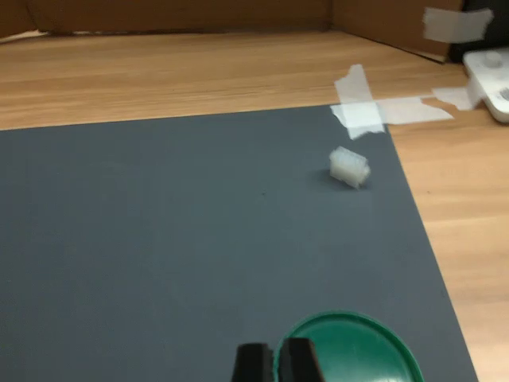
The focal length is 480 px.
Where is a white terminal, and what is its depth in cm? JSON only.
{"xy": [349, 167], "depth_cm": 36.5}
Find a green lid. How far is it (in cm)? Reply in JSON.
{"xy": [358, 350], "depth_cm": 29.5}
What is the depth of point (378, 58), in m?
0.479
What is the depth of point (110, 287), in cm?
32.8
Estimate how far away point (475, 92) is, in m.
0.431
